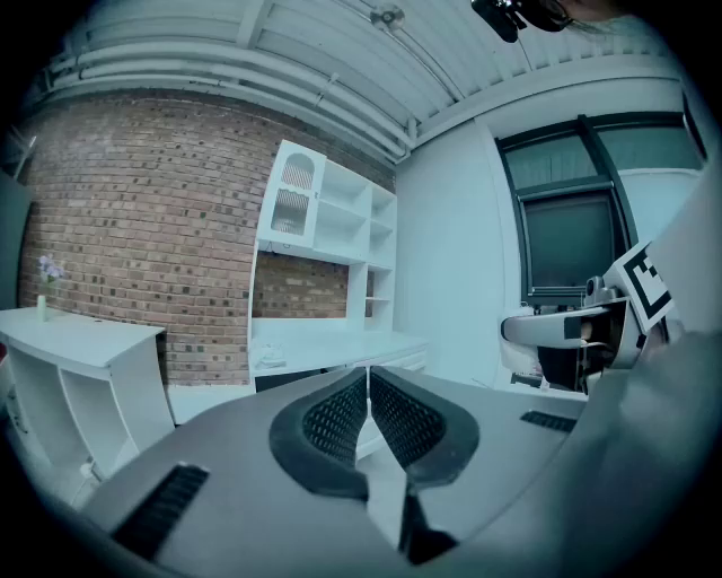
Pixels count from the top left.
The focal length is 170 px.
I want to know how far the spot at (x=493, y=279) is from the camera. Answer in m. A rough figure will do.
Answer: 1.02 meters
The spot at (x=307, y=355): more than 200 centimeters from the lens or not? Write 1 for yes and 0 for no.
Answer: 0
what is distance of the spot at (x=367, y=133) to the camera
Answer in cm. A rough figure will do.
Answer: 126 centimeters
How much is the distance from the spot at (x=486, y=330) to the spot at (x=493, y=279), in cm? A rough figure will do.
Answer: 36 centimeters
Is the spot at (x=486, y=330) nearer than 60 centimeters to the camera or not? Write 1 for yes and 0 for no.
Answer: 0
